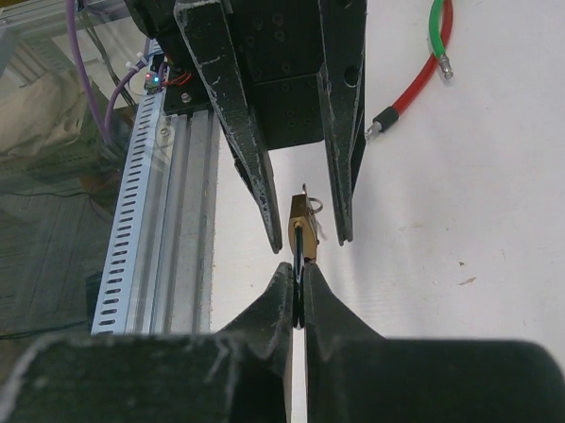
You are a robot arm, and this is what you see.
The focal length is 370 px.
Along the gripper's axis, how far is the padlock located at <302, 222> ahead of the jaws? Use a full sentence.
The forward distance from the fingertips along the approach axis to the padlock located at <302, 222> is 0.033 metres.
